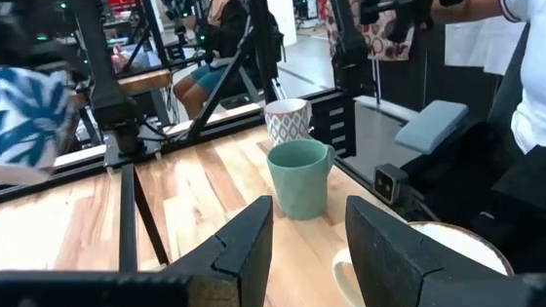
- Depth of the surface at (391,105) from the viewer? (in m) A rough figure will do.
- Around 2.78 m.
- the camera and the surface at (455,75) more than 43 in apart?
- Yes.
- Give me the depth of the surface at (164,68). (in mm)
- 1812 mm or so.
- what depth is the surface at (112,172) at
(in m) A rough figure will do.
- It's about 0.72 m away.
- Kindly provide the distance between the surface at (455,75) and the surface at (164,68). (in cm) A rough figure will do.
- 187 cm or so.
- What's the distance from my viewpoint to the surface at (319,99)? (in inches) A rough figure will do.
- Looks like 34 in.
